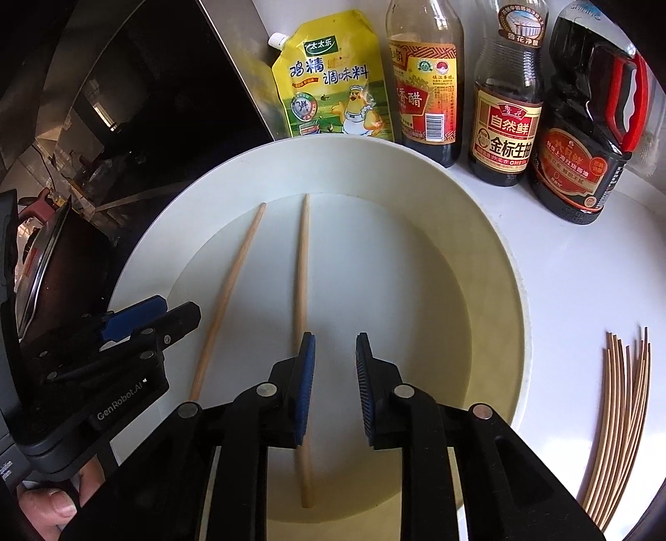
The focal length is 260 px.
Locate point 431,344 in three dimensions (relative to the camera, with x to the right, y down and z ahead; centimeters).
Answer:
(5.7, 3.6, 14.1)

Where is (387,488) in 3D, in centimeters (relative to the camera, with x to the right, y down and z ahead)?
(3.0, 11.6, 10.9)

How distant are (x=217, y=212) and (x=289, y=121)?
0.15 metres

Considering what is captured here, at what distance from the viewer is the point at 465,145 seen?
0.23 meters

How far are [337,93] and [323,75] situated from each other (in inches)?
1.07

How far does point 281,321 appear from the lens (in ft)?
0.57

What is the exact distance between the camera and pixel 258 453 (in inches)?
2.06

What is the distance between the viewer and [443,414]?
7.2cm

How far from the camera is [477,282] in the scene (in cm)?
12.5

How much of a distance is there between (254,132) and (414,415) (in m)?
0.29

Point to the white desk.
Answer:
(583,271)

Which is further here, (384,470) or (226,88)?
(226,88)

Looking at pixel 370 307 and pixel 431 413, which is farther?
pixel 370 307

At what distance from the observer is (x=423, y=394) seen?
7.5 cm

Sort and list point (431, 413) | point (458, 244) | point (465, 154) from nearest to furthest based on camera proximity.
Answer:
point (431, 413) < point (458, 244) < point (465, 154)

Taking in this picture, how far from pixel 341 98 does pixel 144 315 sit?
0.28 m

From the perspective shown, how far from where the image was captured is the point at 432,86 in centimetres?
14.8

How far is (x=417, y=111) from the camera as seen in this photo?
0.583 feet
